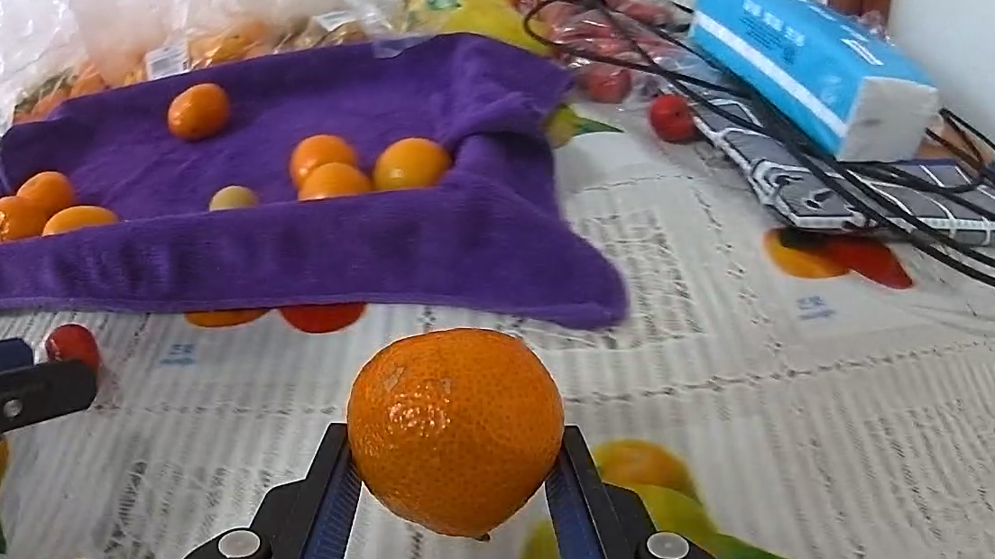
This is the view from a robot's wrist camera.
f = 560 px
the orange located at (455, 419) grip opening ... 0.040 m.
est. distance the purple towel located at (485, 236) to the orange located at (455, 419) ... 0.105 m.
